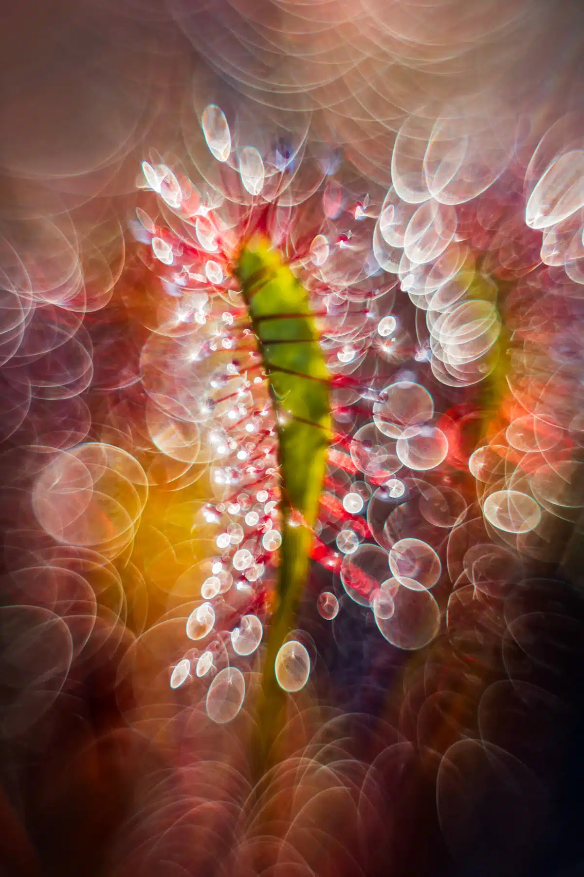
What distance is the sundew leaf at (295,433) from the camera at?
Roughly 1.9 centimeters
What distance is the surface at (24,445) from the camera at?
Roughly 2.0 centimeters
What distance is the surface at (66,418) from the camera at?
Roughly 2.0 centimeters
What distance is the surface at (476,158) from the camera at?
Roughly 2.0 centimeters
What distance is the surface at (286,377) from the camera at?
Roughly 1.8 centimeters
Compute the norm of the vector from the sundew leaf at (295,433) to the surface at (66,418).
Roughly 1.0 centimeters
